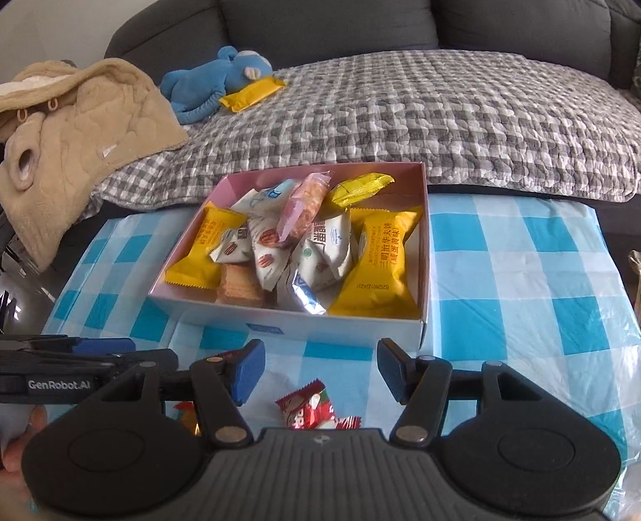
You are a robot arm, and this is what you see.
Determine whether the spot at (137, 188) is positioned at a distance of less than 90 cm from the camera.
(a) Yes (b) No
a

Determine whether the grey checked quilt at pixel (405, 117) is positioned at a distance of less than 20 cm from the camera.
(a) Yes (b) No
b

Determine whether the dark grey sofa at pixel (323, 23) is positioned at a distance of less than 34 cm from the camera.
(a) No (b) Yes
a

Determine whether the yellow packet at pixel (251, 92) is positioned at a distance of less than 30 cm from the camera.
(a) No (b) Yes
a

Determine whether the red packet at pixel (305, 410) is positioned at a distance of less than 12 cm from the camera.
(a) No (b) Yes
a

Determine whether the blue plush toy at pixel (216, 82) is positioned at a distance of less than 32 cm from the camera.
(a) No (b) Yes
a

